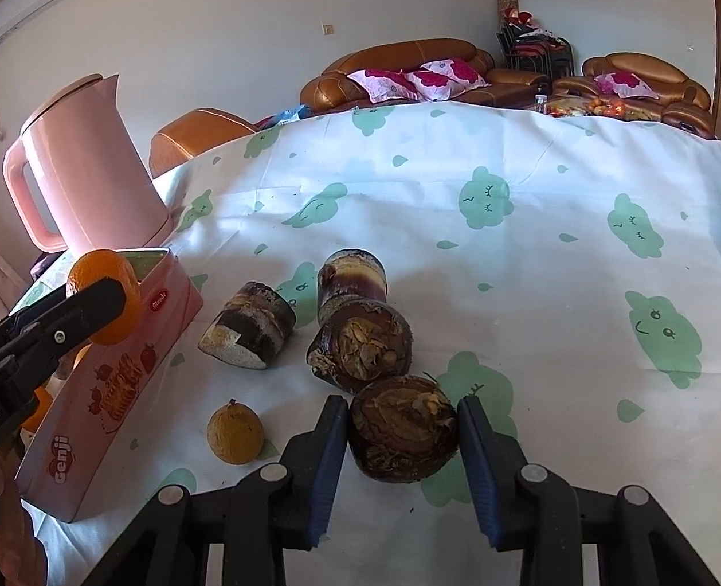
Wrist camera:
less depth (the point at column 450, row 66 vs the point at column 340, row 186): The point at column 340, row 186
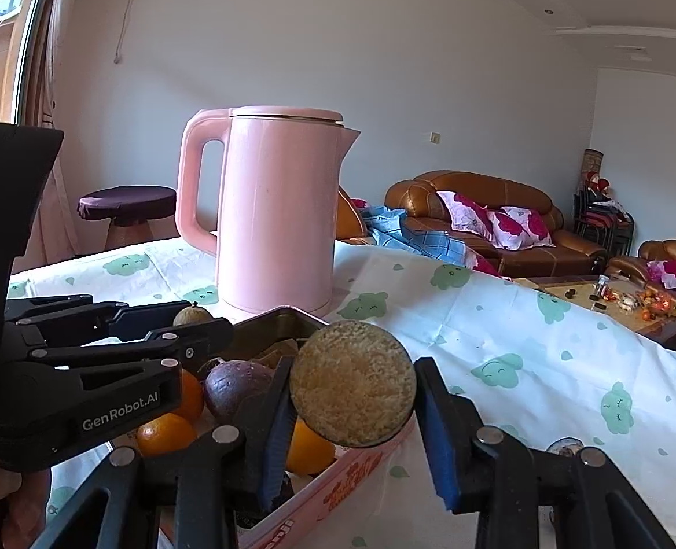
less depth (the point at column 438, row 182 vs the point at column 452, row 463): The point at column 452, row 463
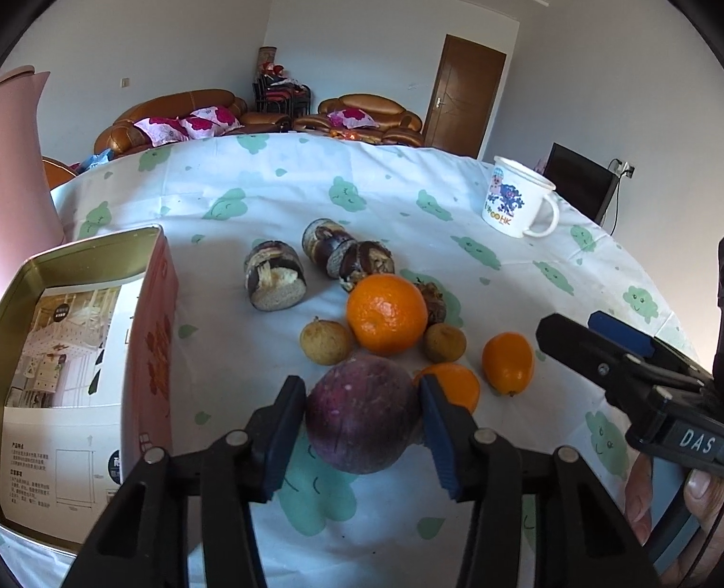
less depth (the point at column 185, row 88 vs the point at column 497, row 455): The point at column 497, row 455
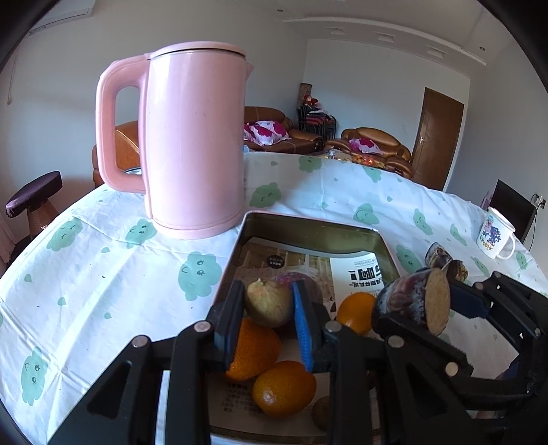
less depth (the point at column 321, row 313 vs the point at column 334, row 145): The point at column 321, row 313
